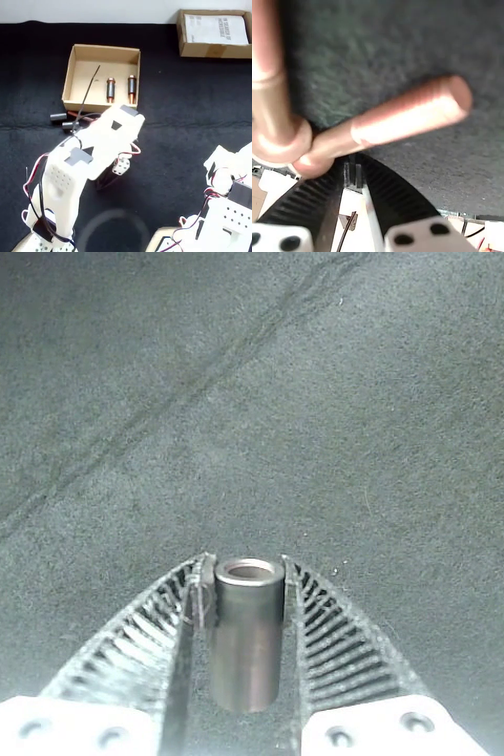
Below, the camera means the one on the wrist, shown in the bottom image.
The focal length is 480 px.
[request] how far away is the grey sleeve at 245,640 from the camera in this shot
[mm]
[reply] 122 mm.
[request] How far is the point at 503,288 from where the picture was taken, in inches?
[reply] 7.8 in.
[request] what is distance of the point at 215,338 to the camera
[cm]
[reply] 22.4 cm.
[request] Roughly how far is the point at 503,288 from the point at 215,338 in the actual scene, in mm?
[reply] 125 mm.
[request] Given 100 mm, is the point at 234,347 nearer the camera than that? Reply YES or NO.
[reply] NO.
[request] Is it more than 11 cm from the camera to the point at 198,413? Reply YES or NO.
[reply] YES.
